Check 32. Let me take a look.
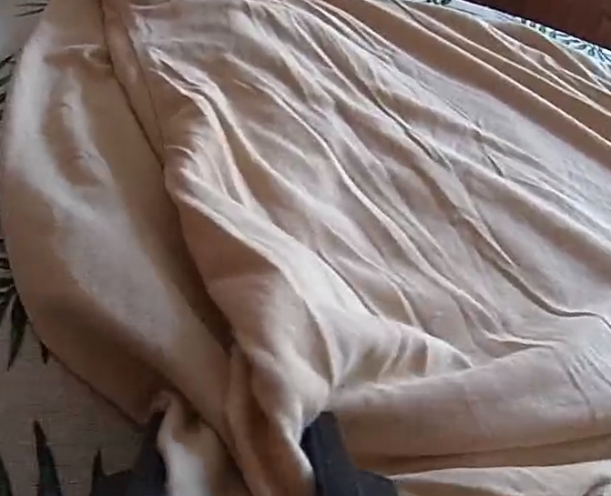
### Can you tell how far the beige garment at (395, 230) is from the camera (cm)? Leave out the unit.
18.1

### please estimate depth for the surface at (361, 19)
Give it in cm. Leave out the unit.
30.7

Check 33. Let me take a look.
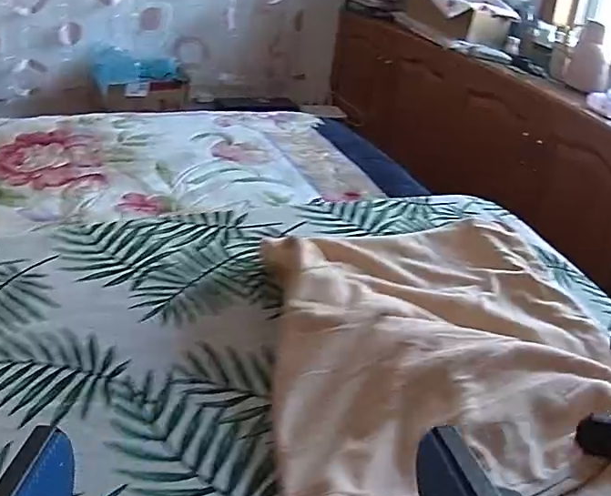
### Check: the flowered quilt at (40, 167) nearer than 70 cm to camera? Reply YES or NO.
NO

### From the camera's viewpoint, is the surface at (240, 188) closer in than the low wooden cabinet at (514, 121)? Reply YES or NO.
YES

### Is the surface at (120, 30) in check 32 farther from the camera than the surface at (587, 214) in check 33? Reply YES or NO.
NO

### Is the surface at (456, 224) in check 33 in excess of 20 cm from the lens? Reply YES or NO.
YES

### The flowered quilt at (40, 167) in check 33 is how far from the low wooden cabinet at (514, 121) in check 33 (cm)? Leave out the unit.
129.0

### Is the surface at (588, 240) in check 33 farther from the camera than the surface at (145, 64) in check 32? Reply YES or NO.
YES

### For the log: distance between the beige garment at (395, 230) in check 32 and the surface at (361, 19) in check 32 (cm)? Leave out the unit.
17.8

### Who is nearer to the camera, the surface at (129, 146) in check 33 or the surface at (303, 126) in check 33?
surface at (129, 146) in check 33

